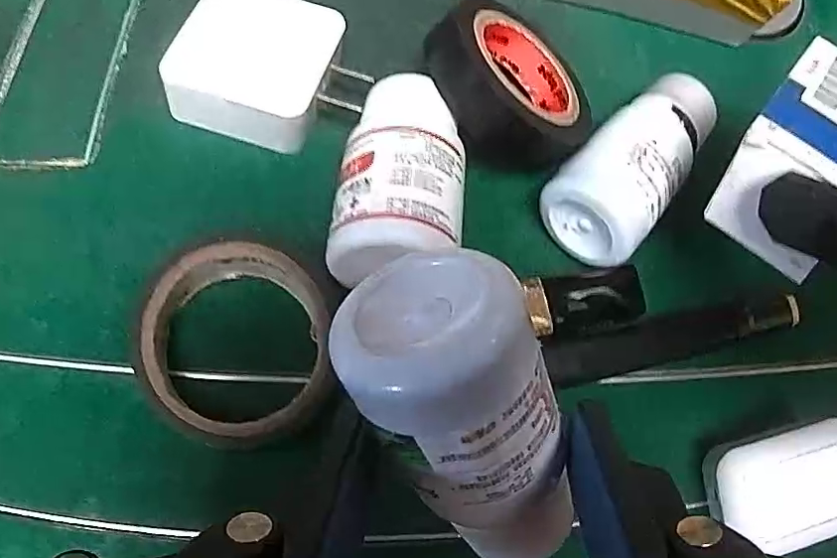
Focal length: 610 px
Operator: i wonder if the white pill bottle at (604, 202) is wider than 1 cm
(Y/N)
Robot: Y
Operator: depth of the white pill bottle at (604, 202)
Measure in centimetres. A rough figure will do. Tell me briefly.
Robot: About 17 cm from the camera.
